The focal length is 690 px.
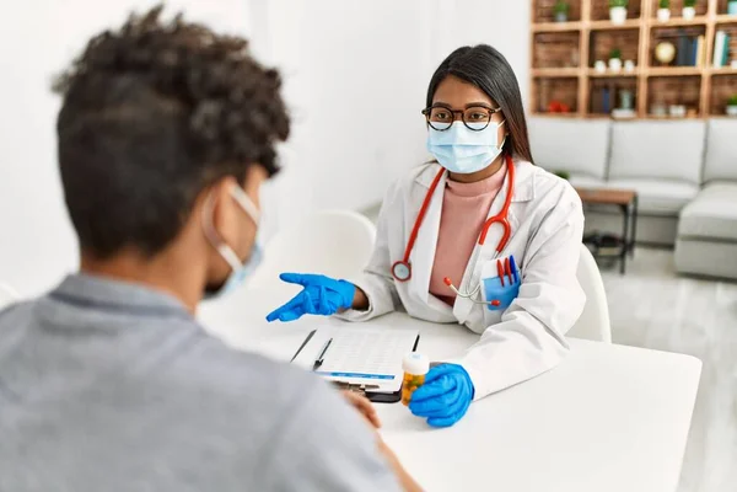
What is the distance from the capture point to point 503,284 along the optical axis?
4.77ft

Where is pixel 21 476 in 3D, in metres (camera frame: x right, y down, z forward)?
(-0.29, 0.19, 0.57)

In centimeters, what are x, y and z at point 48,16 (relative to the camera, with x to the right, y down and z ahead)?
(-116, -83, 250)

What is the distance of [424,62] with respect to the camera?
5.55 m

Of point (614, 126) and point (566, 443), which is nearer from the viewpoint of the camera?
point (566, 443)

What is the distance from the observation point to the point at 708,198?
13.7ft

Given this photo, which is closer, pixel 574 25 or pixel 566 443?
pixel 566 443

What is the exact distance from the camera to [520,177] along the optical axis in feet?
5.08

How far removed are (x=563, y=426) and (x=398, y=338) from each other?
0.43m

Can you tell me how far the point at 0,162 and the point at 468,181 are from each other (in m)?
1.72

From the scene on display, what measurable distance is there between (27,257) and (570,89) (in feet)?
14.5

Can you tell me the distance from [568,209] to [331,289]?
54 centimetres

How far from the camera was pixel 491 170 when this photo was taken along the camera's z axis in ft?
5.25

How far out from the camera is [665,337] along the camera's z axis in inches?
124

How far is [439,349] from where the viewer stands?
1416 mm

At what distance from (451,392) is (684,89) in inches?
194

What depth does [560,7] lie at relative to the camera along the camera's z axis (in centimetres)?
531

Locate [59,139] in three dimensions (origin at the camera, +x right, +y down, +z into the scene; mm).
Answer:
(-296, -102, 664)

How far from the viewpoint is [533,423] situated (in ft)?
3.67

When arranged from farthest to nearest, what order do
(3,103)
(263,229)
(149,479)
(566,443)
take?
1. (3,103)
2. (566,443)
3. (263,229)
4. (149,479)

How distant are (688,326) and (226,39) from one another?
310 cm

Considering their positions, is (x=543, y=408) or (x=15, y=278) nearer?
(x=543, y=408)

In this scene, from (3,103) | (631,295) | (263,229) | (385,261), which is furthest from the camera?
(631,295)
